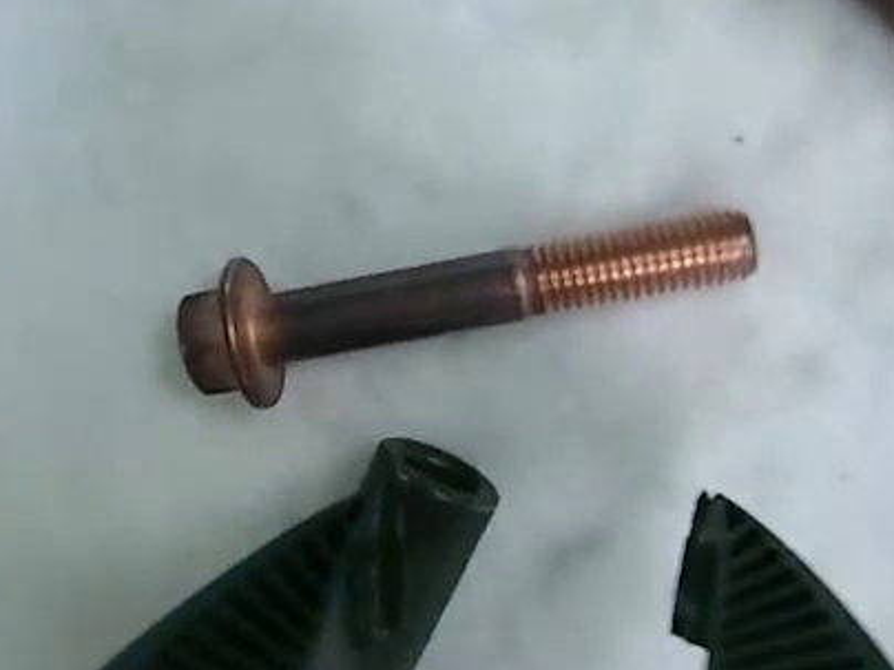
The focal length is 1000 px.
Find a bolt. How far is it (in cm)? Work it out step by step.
Location: (244, 330)
Edge pixels: (181, 340), (654, 294)
Size in pixels = √((654 − 181)² + (340 − 294)²) = 475 px
Real size ≈ 6.4 cm
Distance = focal length × real size ÷ size in pixels = 1000 × 6.4 ÷ 475 = 13.5 cm
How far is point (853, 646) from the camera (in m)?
0.097
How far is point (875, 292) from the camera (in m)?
0.127
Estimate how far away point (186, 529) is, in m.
0.157
